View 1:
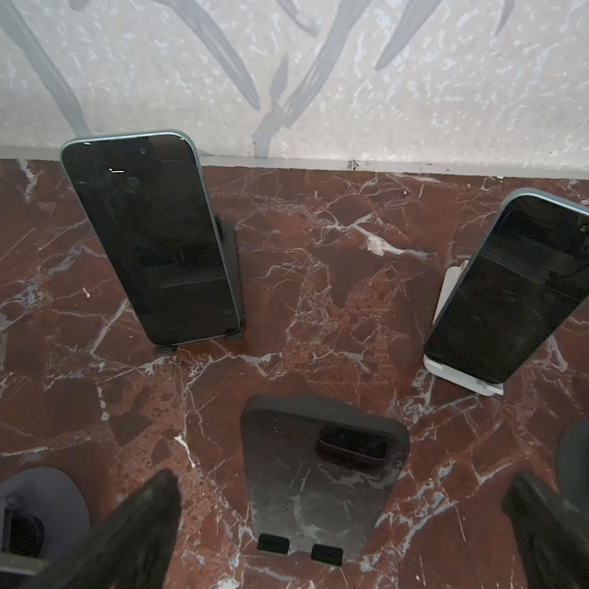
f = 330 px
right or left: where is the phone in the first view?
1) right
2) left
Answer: 1
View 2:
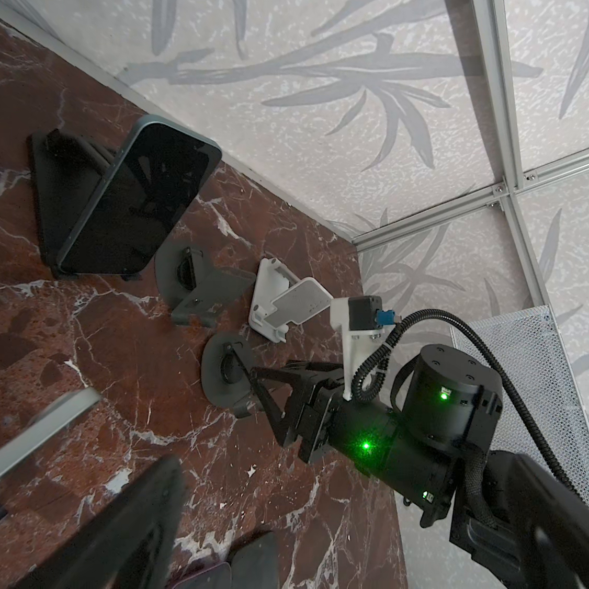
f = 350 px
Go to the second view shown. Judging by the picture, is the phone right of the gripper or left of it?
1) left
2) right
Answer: 1
